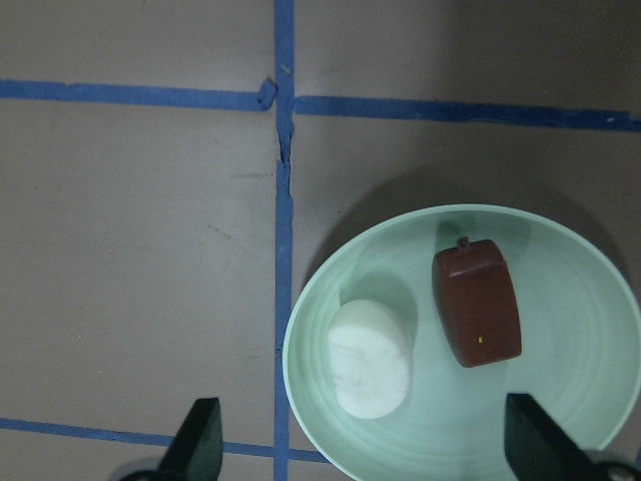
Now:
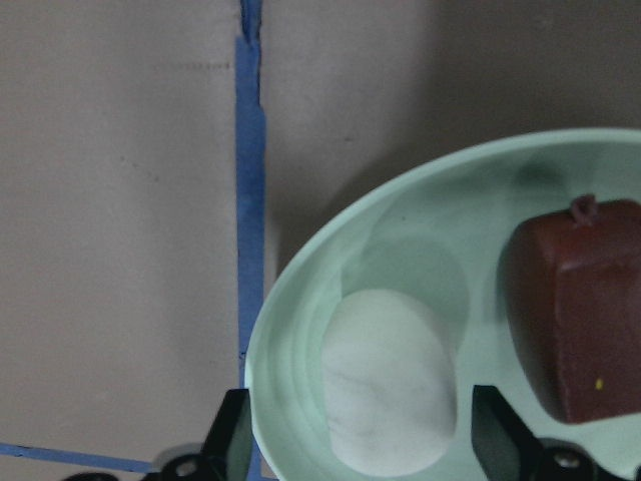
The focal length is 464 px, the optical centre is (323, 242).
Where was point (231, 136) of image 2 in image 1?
[273, 212]
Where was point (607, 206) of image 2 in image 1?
[476, 244]
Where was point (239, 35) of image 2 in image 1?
[279, 159]
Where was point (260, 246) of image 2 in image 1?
[289, 276]
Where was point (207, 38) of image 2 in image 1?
[261, 161]
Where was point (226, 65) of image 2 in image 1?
[271, 174]
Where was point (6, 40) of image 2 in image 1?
[149, 164]
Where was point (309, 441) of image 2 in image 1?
[322, 408]
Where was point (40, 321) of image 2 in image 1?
[144, 332]
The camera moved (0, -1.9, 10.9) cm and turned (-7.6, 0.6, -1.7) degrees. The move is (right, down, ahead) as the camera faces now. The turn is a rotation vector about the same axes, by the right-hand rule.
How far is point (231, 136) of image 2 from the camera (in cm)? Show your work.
In image 1: (273, 212)
Lens distortion: small
Corrected for the turn = (273, 212) rotated by (7.6, -0.6, 1.7) degrees = (269, 148)
Shift in x = 269 - 231 = 38 px
Pixels from centre = 269 - 323 = -54 px
Depth = (focal length * move right - pixels from centre * move ahead) / shift = (464 * 0 - (-54) * 10.9) / 38 = (0 - (-588.6)) / 38 = 588.6 / 38 = 15.5 cm
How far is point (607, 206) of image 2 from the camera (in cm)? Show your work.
In image 1: (476, 244)
Lens distortion: small
Corrected for the turn = (476, 244) rotated by (7.6, -0.6, 1.7) degrees = (473, 187)
Shift in x = 473 - 607 = -134 px
Pixels from centre = 473 - 323 = 150 px
Depth = (focal length * move right - pixels from centre * move ahead) / shift = (464 * 0 - 150 * 10.9) / (-134) = (0 - 1635) / (-134) = -1635 / (-134) = 12.2 cm
